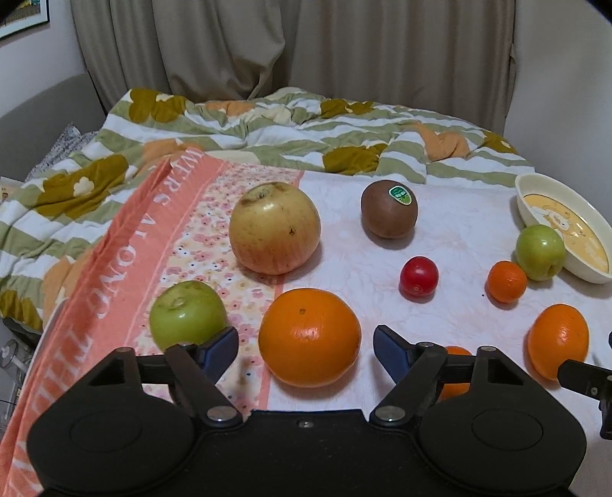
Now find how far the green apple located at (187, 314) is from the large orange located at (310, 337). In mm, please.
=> 71 mm.
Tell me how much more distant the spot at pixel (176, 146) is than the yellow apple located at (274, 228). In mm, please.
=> 546 mm.
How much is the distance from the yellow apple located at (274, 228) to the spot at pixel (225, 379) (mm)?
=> 105 mm.
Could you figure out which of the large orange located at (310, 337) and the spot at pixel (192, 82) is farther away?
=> The spot at pixel (192, 82).
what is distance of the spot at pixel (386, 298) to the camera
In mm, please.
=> 209 mm.
